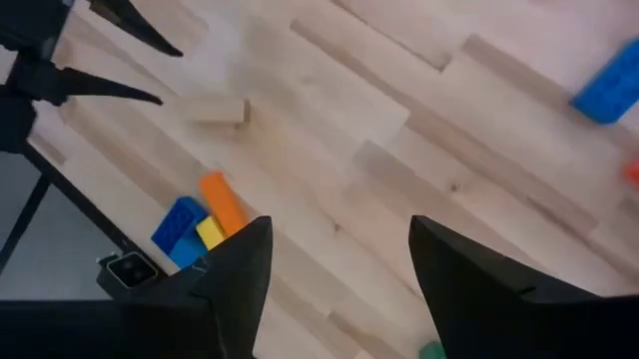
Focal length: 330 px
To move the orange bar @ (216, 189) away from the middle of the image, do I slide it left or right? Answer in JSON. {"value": "left"}
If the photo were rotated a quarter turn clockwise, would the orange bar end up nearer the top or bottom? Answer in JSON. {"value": "top"}
